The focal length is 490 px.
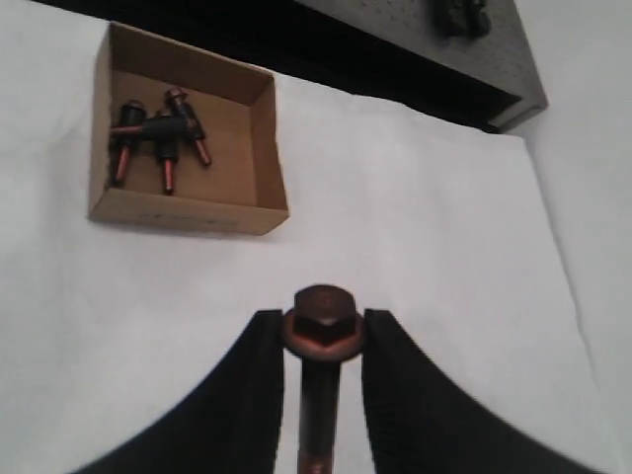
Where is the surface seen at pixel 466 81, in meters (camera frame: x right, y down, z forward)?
(0.207, -0.186, 0.679)

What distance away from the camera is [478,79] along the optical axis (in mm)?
678

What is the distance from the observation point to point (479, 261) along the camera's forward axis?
62.7cm

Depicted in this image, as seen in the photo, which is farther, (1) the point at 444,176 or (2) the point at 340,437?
(1) the point at 444,176

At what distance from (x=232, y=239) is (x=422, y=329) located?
0.23 m

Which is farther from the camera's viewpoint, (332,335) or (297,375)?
(297,375)

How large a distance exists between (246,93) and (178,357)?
252 mm

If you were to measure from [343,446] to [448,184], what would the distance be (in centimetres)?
36.4

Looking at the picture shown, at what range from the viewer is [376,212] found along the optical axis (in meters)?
0.55

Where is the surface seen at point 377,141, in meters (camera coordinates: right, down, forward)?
(0.074, -0.090, 0.591)

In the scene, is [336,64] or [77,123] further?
[336,64]

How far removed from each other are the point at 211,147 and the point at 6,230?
0.581 ft

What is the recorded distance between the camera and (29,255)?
33.1 cm

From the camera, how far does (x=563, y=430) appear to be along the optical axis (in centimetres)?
60.9

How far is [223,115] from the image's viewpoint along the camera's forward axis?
1.530 feet

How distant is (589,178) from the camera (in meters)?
0.72

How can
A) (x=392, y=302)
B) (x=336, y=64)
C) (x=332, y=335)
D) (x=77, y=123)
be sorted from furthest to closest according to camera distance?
(x=336, y=64), (x=392, y=302), (x=77, y=123), (x=332, y=335)

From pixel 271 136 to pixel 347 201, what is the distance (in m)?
0.12

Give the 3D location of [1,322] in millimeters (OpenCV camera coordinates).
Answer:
(-198, 67, 309)

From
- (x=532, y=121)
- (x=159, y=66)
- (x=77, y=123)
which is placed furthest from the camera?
(x=532, y=121)

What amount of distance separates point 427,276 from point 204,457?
51.9 cm

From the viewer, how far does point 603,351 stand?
0.68 meters

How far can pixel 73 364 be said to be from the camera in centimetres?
32.4
